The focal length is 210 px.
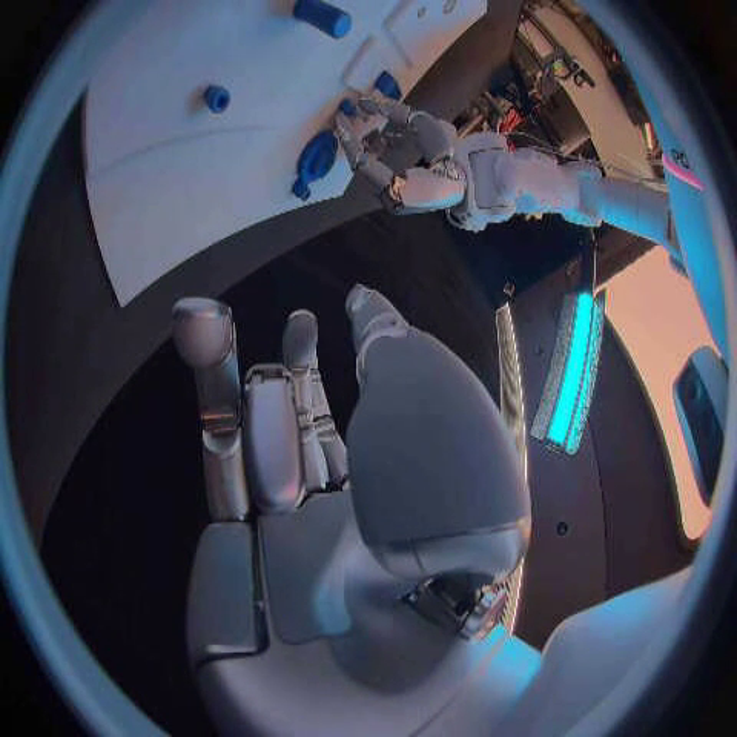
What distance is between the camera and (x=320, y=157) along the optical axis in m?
0.201

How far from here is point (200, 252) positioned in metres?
0.174

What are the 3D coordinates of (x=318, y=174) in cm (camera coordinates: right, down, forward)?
(-5.8, -20.0, 22.1)

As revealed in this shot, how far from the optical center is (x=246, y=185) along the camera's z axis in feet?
0.530

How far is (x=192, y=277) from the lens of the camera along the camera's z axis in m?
0.188

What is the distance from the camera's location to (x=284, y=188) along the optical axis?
0.216 meters

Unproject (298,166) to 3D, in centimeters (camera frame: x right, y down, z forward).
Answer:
(-7.9, -19.4, 19.9)

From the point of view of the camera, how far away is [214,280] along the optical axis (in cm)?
23.1

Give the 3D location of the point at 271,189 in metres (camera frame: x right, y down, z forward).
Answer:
(-0.111, -0.170, 0.199)

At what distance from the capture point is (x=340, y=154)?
250mm

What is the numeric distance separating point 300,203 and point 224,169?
166 millimetres

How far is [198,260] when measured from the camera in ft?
0.591

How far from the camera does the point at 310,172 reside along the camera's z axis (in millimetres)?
212
